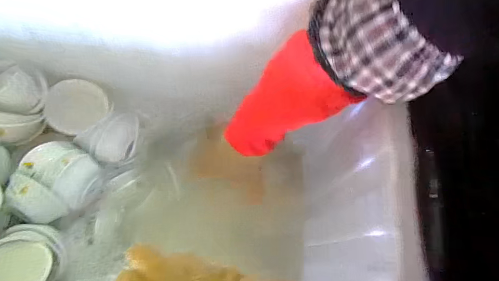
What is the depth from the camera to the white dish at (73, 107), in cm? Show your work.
Opposite edges: (43, 109), (112, 109)
Physical size across the view ≈ 13.8 cm
Apparent size = 112 - 43 = 69 px
Focal length ≈ 300 px
Depth = focal length · physical size / apparent size = 300 · 13.8 / 69 = 60.0 cm
